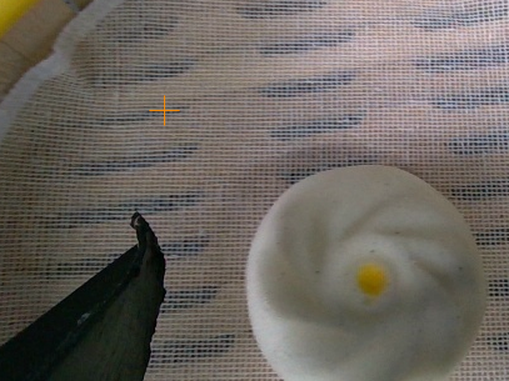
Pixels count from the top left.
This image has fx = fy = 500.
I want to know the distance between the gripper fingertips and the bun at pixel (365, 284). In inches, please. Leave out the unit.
0.2
